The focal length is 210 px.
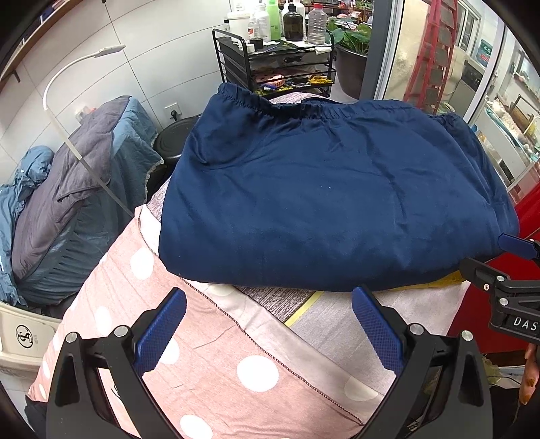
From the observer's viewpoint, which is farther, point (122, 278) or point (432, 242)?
point (122, 278)

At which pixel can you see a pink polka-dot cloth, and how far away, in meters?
[209, 365], 0.296 meters

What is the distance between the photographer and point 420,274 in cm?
18.8

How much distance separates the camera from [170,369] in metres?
0.293

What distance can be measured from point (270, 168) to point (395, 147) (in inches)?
6.71

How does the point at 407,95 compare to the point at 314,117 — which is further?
the point at 407,95

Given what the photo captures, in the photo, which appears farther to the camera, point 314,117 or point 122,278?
point 122,278

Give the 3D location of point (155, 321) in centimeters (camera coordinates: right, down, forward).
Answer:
(-5.1, 4.2, 7.5)

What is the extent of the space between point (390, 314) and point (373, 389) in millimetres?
330

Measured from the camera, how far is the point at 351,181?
225 millimetres

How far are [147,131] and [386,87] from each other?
6.300 feet

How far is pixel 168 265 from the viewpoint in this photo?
9.62 inches

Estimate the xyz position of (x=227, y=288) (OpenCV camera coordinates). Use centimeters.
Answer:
(-6.9, 10.5, 33.1)

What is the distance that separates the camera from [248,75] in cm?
54.3

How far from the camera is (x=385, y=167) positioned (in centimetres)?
21.8

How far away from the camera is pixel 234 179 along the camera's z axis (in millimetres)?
242

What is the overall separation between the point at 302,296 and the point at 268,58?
688 mm

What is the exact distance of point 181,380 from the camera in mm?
285

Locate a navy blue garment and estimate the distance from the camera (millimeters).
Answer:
(331, 199), 221 millimeters
